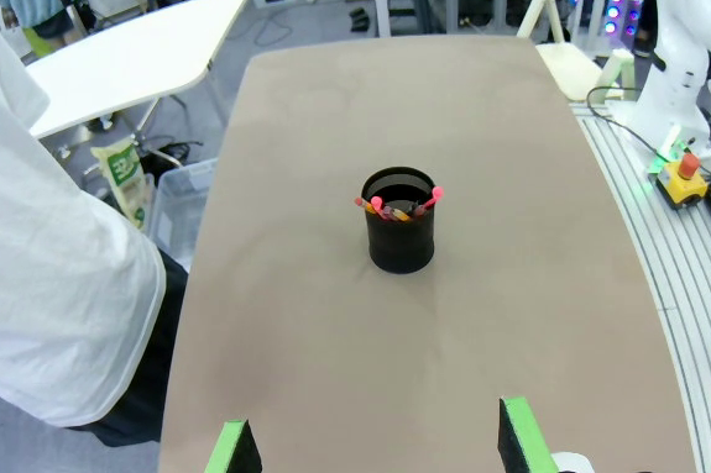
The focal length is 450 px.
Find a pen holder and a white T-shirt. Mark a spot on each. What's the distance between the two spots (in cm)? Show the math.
Pen holder: pixel (401, 245), depth ≈ 49.0 cm
White T-shirt: pixel (68, 278), depth ≈ 49.7 cm
Difference across the image ≈ 43.3 cm
Depth difference = 49.7 - 49.0 = 0.7 cm
Distance = √(difference across the image² + depth difference²) = √(43.3² + 0.7²) = 43.3 cm
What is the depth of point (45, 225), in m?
0.459
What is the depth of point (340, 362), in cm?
49.1
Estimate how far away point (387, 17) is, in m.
2.104
